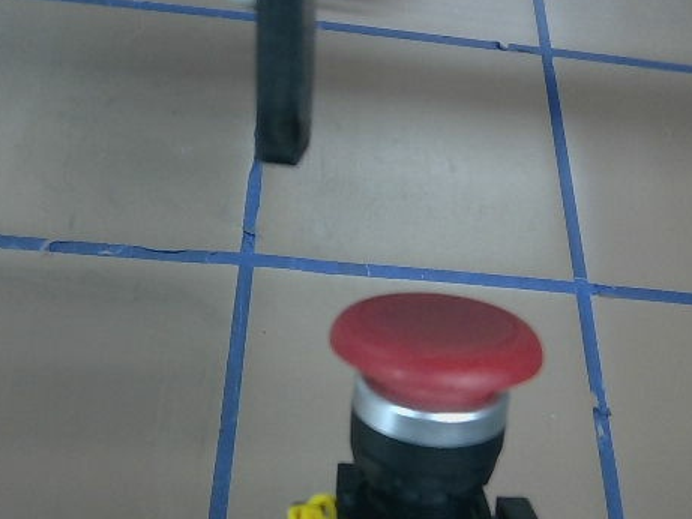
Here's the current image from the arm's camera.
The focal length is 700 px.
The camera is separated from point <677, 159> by 57.2 centimeters.
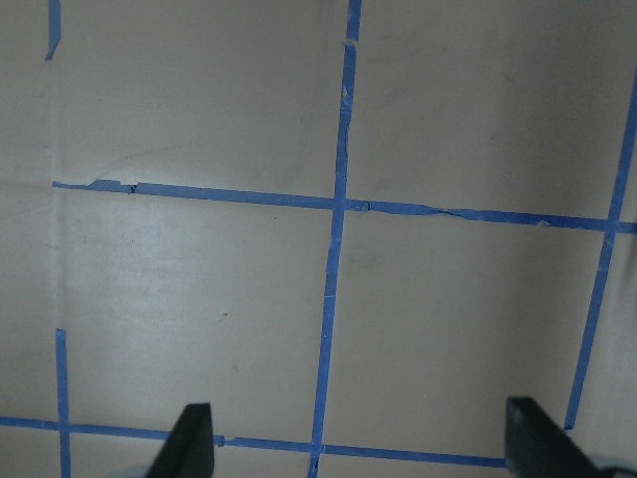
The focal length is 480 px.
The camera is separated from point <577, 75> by 39.3 centimeters.
